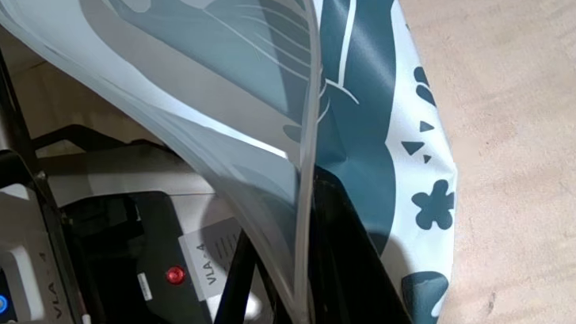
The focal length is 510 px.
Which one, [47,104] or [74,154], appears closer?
[74,154]

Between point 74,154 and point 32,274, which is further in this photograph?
point 74,154

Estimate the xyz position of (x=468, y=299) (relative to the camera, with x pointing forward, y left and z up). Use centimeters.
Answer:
(24.1, -8.4, -6.5)

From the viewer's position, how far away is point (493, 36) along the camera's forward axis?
0.888ft

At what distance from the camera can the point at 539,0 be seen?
274 mm

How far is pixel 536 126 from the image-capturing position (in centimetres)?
25.9

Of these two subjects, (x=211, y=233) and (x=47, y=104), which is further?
(x=47, y=104)

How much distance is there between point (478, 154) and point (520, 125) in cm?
2.5

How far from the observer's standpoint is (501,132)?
0.849 feet

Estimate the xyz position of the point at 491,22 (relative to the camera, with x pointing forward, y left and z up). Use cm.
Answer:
(27.2, -10.3, 7.1)

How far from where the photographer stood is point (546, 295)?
0.789 ft

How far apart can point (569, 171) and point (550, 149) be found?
0.045 ft

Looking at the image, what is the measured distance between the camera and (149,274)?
751 mm

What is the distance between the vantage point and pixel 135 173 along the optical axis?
2.567ft

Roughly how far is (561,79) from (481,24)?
4.7 centimetres

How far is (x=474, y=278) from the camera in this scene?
9.58 inches

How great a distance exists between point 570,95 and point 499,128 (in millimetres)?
38

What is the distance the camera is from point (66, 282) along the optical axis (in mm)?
445

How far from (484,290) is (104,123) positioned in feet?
3.190

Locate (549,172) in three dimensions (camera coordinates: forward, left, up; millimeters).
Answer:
(254, -125, -5)

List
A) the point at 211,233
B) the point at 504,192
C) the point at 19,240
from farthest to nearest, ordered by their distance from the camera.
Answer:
1. the point at 211,233
2. the point at 19,240
3. the point at 504,192

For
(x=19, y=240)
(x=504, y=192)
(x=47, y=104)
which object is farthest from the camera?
(x=47, y=104)

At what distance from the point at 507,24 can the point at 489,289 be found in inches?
5.27
